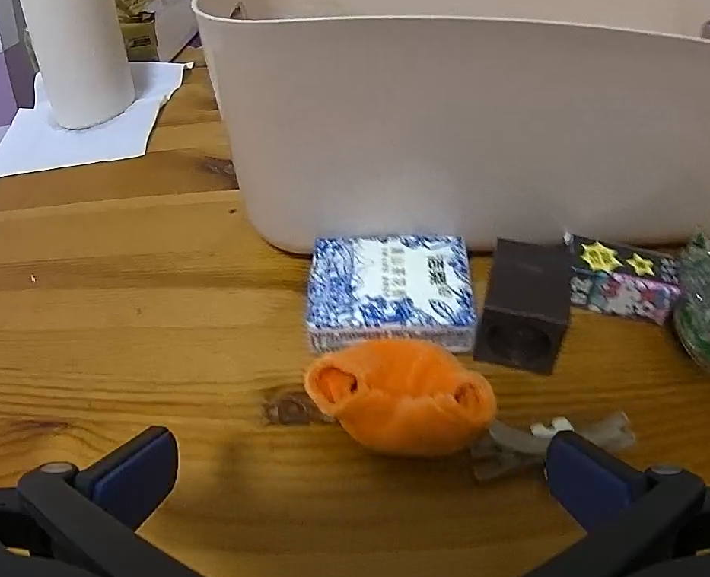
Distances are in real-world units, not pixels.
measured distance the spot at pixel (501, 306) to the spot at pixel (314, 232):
87 millimeters.
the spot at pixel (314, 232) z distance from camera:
241 millimeters.
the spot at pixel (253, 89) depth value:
189 millimeters.
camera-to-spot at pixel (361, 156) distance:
208 millimeters.
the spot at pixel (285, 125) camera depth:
198 millimeters.
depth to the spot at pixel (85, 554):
67 millimeters.
